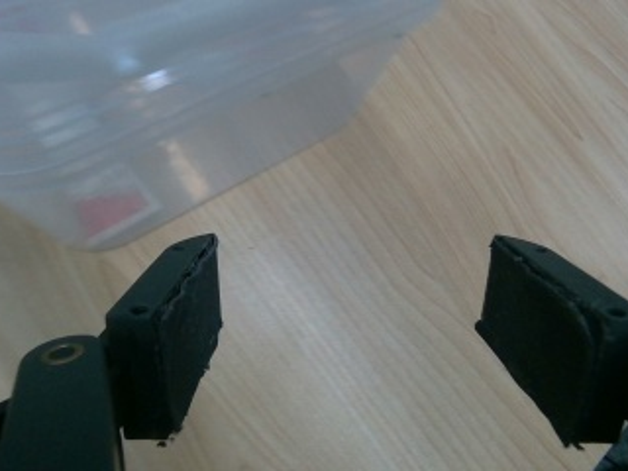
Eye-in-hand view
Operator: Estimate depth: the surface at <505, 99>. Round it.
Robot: approx. 27 cm
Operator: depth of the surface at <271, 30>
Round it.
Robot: approx. 25 cm
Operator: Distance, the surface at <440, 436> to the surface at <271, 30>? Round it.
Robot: approx. 24 cm
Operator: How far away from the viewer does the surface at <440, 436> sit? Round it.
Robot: approx. 20 cm
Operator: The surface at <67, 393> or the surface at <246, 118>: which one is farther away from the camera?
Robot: the surface at <246, 118>
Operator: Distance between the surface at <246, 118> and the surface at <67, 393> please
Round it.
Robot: approx. 19 cm
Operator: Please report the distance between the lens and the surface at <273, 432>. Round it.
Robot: approx. 19 cm
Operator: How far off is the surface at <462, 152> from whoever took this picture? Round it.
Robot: approx. 25 cm
